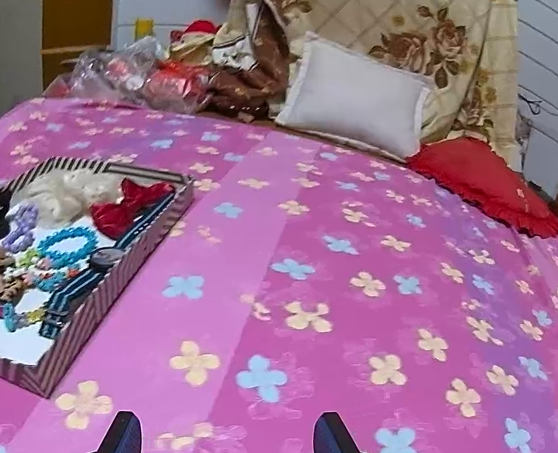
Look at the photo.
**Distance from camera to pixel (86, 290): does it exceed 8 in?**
yes

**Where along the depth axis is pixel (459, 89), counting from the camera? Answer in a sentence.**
The estimated depth of pixel (459, 89) from the camera is 105.3 cm.

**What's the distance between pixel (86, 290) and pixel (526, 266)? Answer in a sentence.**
The actual distance between pixel (86, 290) and pixel (526, 266) is close to 68.1 cm.

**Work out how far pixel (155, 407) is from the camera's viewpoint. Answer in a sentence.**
The estimated depth of pixel (155, 407) from the camera is 22.5 cm.

